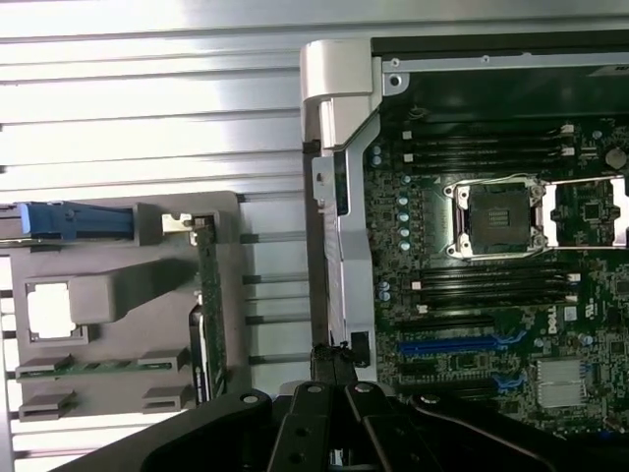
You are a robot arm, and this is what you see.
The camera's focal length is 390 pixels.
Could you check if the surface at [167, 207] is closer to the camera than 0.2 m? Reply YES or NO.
NO

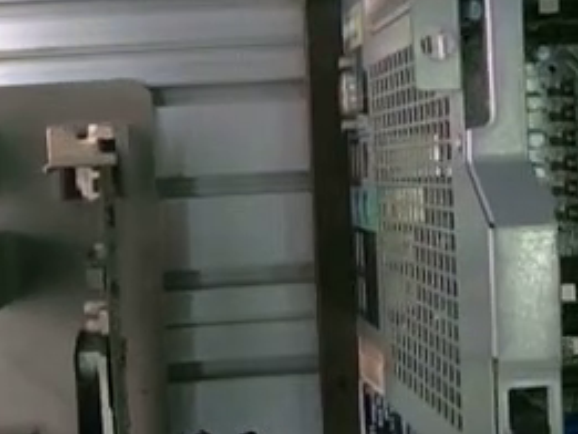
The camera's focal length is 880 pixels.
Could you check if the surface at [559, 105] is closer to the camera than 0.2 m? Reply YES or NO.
NO

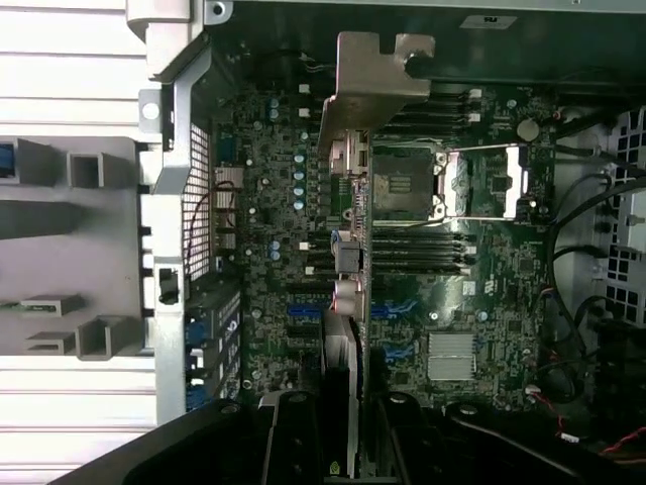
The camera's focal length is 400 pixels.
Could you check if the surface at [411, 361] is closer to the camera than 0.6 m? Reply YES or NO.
YES

